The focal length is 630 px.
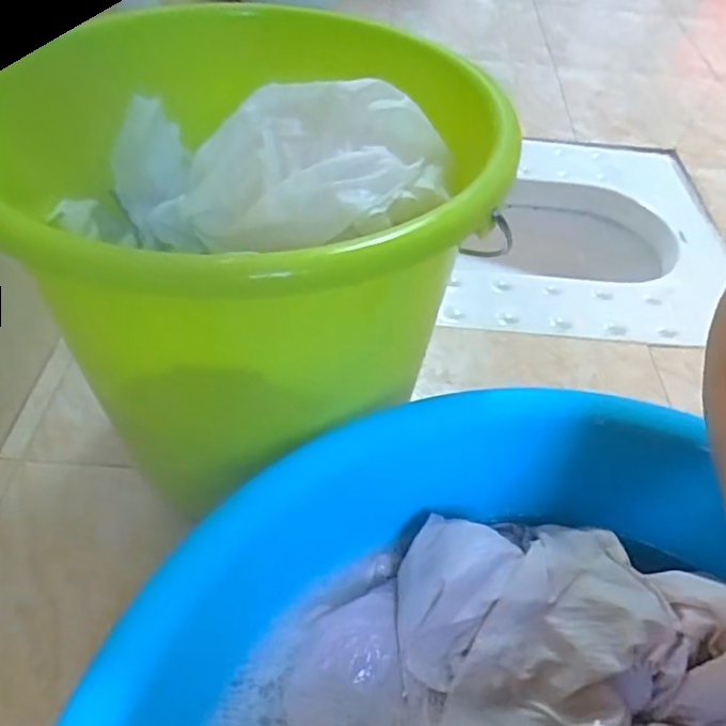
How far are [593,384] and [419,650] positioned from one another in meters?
0.382

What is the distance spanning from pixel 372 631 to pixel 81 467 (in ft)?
0.980

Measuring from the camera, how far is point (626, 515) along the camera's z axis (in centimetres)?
42.0

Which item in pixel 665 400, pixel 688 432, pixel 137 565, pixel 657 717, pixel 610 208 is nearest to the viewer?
pixel 657 717

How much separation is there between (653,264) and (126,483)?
2.608ft

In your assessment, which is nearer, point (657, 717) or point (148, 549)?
point (657, 717)

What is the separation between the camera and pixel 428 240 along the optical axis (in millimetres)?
286

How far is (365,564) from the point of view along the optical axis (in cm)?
41.1

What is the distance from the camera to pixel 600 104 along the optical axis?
3.563 feet

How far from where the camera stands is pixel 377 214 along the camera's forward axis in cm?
38.3

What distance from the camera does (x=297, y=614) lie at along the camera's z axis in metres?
0.378

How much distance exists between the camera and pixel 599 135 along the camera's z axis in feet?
3.282

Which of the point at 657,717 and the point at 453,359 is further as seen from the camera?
the point at 453,359

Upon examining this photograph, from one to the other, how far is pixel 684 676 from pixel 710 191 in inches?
29.87

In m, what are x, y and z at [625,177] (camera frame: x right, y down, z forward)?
(0.386, -0.273, 0.924)

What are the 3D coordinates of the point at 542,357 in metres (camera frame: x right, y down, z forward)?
(0.192, -0.006, 0.670)

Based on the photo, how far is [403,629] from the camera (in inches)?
14.44

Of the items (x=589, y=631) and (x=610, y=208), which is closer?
(x=589, y=631)

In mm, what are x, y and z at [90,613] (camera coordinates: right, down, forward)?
(-197, 180, 452)

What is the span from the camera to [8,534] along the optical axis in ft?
1.605

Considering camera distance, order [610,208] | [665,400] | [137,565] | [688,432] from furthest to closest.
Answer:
[610,208], [665,400], [137,565], [688,432]

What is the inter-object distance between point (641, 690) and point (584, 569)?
0.229 feet

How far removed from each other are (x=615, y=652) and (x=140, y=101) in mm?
471
